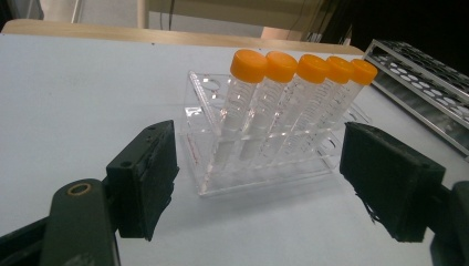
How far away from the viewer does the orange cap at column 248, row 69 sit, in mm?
135

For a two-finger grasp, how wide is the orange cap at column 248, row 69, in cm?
2.0

